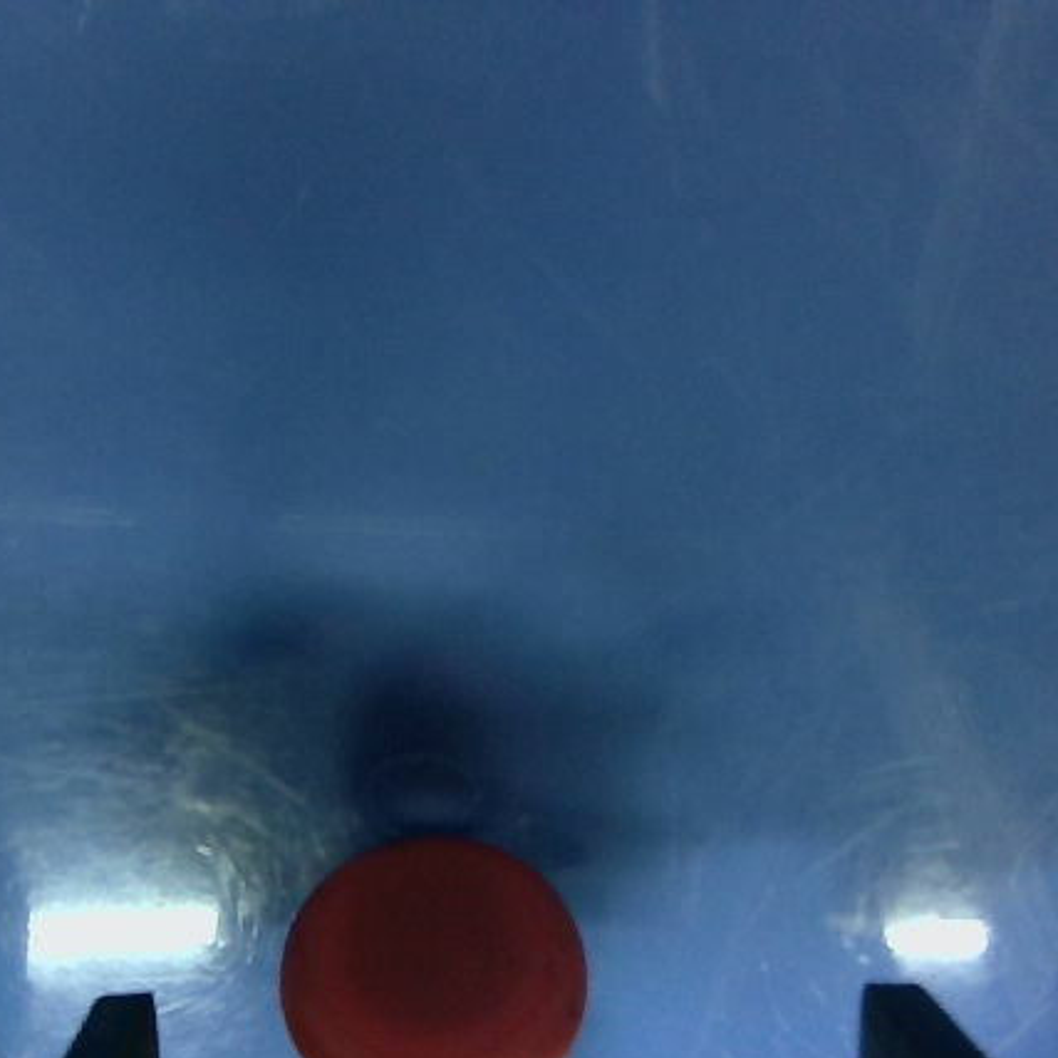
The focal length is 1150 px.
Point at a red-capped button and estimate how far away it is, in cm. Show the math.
Pixel: (434, 960)
Edges: (283, 982), (585, 982)
Apparent size = 585 - 283 = 302 px
True size ≈ 3.7 cm
Distance = focal length × true size / apparent size = 1150 × 3.7 / 302 = 14.1 cm
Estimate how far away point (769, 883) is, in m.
0.165
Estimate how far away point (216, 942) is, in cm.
17.6
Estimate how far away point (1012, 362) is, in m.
0.117
